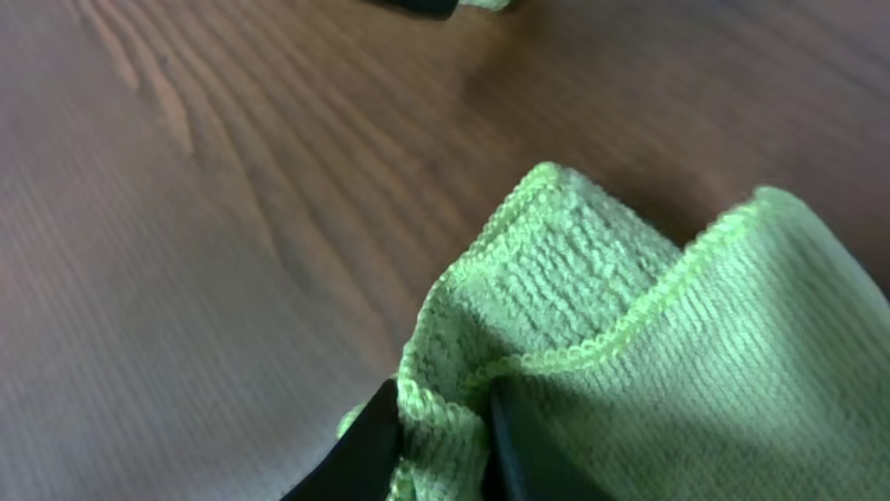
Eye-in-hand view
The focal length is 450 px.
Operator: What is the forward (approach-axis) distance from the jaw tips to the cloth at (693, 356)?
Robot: 2.5 cm
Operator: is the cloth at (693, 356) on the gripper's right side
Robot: Yes
